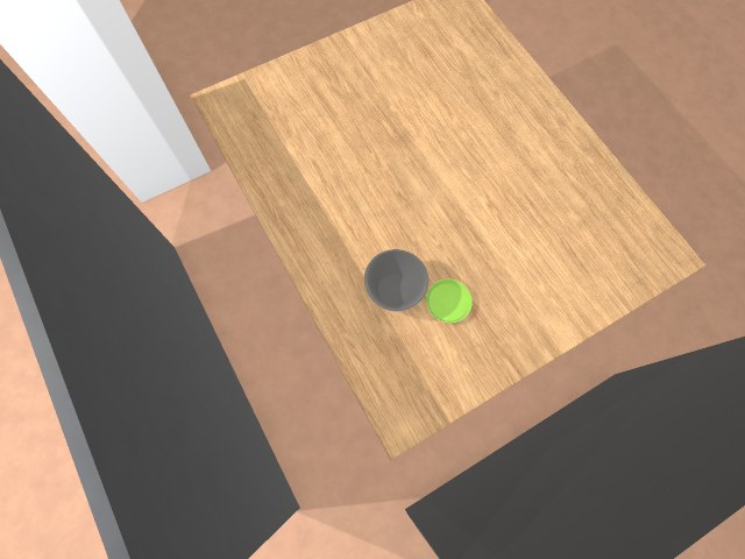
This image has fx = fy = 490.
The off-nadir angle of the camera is 19 degrees.
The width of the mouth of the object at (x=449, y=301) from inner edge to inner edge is 103 millimeters.
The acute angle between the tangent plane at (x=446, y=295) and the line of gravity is 90 degrees.
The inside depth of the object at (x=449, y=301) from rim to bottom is 13 millimeters.
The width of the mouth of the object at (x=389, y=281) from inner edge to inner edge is 135 millimeters.
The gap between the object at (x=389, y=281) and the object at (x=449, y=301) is 22 millimeters.
